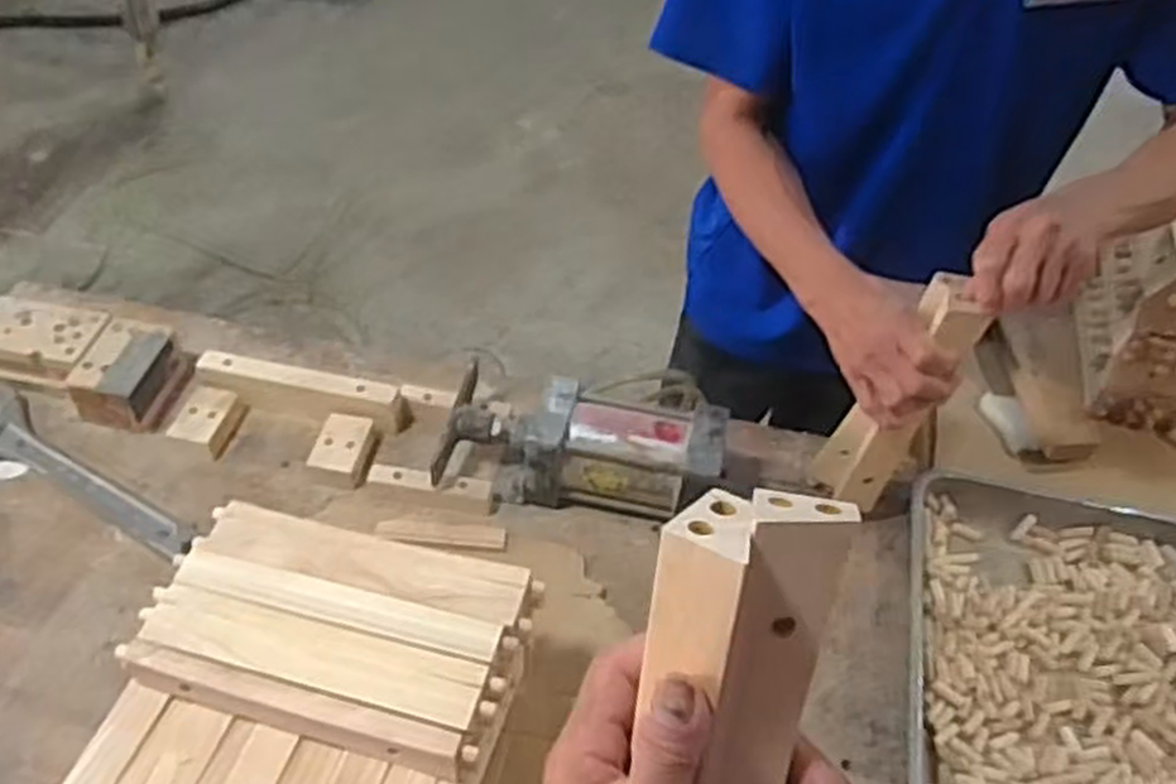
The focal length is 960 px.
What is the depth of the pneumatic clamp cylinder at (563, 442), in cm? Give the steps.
Edge pixels: (448, 423), (726, 459)
Physical size ≈ 28.2 cm
Size in pixels = sqrt((726 - 448)^2 + (459 - 423)^2) = 280 px
Depth = focal length * physical size / size in pixels = 960 * 28.2 / 280 = 96.7 cm
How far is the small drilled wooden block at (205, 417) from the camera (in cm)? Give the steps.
Edge pixels: (227, 389), (197, 448)
Physical size ≈ 7.1 cm
Size in pixels = sqrt((227 - 197)^2 + (448 - 389)^2) = 66 px
Depth = focal length * physical size / size in pixels = 960 * 7.1 / 66 = 103.3 cm
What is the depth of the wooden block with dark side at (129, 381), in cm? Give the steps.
Edge pixels: (65, 378), (176, 378)
Physical size ≈ 12.0 cm
Size in pixels = 176 - 65 = 111 px
Depth = focal length * physical size / size in pixels = 960 * 12.0 / 111 = 103.8 cm
